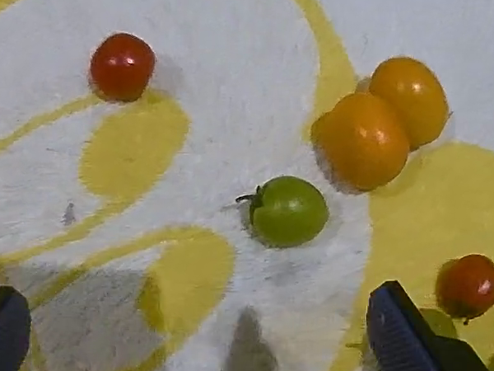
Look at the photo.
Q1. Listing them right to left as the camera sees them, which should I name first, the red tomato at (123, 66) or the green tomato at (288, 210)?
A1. the green tomato

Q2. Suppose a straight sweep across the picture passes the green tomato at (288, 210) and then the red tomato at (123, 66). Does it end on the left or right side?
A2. left

